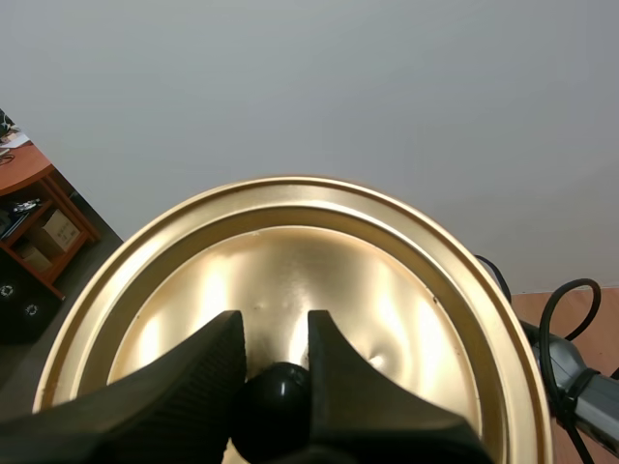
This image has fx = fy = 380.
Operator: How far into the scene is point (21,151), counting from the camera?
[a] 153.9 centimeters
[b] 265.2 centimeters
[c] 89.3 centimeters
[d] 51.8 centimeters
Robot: a
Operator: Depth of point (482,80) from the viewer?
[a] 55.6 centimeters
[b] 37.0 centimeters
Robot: b
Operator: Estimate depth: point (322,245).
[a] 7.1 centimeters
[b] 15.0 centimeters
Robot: b
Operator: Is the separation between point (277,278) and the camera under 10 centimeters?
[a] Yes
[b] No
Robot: b
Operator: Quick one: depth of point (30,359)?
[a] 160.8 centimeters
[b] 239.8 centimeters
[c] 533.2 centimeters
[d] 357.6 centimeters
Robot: a
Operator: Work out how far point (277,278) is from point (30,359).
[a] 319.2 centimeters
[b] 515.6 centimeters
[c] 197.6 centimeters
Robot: c
